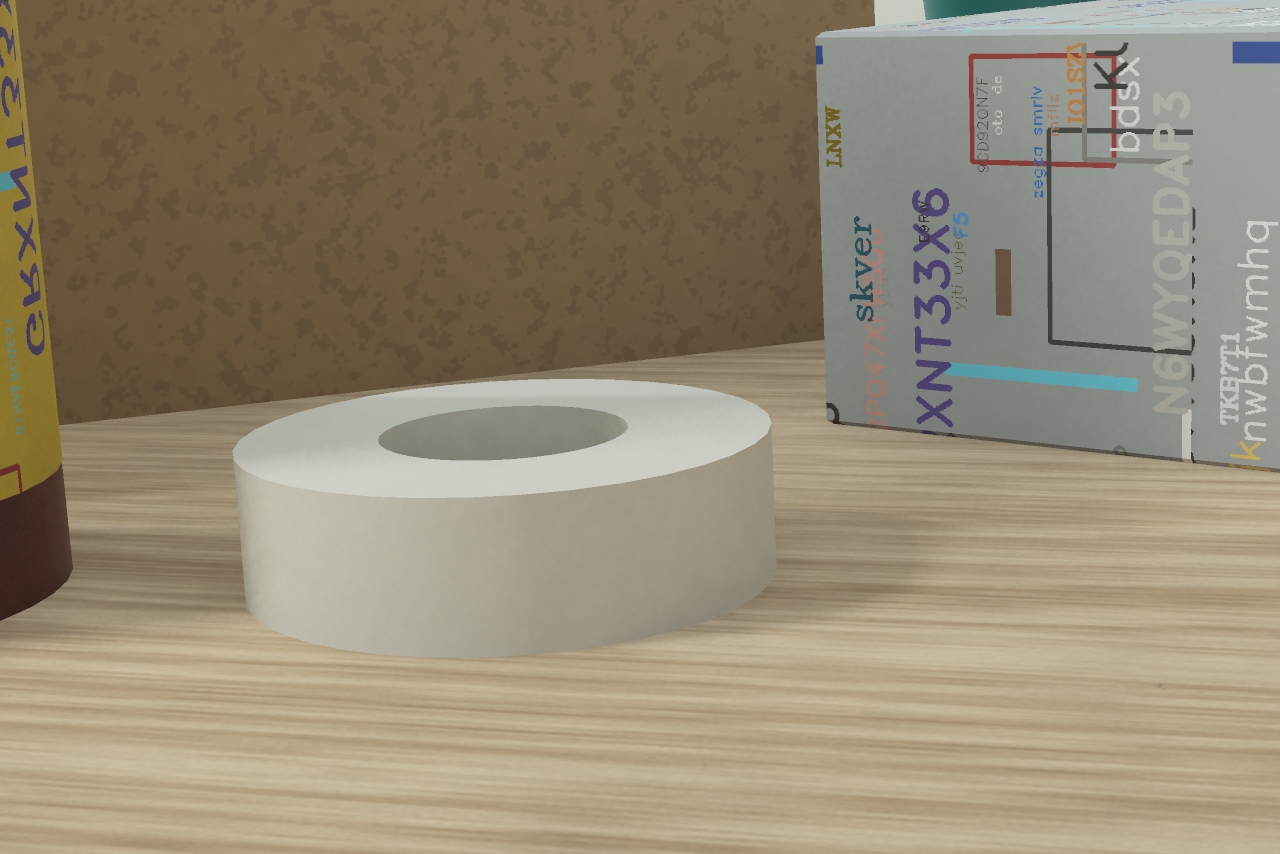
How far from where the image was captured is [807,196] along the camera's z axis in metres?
0.443

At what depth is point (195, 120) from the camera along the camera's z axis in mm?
400

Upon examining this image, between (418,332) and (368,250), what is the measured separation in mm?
18

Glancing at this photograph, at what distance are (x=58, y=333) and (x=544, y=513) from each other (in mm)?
171

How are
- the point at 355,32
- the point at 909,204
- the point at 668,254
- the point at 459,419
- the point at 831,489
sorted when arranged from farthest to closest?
the point at 668,254
the point at 355,32
the point at 909,204
the point at 831,489
the point at 459,419

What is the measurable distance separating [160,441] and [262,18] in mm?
78

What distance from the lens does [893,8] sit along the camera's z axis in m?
1.123

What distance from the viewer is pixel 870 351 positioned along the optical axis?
36.6 centimetres

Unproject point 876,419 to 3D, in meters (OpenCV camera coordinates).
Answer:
(0.038, -0.001, 0.367)

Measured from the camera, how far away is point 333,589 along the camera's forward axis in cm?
26.5

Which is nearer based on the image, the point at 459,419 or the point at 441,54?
the point at 459,419

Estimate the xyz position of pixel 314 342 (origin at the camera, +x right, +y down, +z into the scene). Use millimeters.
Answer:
(-60, -15, 415)

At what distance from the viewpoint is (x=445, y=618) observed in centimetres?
26.0

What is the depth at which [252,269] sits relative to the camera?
40.9 centimetres

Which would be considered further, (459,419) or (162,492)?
(162,492)

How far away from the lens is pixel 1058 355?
1.132ft

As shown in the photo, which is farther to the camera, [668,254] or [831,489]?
[668,254]

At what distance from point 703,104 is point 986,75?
0.098 meters

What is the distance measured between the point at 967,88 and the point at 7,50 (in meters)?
0.143

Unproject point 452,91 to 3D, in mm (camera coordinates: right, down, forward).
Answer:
(-34, -61, 415)

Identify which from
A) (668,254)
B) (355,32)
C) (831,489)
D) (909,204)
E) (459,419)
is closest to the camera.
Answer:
(459,419)

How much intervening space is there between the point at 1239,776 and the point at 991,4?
48.0 cm

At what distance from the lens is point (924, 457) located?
34.8 cm
